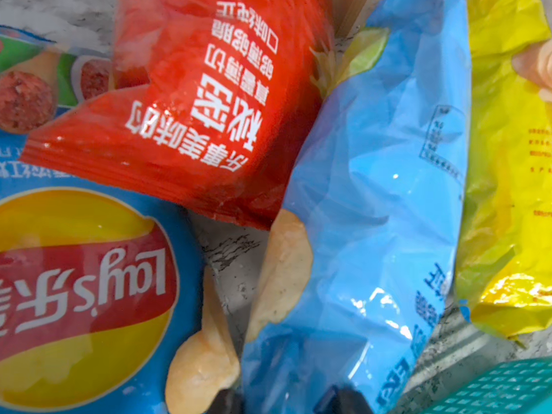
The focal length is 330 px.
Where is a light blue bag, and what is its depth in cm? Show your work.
Position in the image: (377, 183)
Edge pixels: (293, 171), (461, 210)
Size in pixels = sqrt((461 - 293)**2 + (210 - 171)**2) = 172 px
Real size ~ 5.6 cm
Depth = focal length * real size / size in pixels = 330 * 5.6 / 172 = 10.7 cm
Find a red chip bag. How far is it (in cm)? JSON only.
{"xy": [195, 133], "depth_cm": 12.8}
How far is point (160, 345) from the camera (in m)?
0.147
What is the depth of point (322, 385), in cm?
8.1
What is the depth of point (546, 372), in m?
0.188
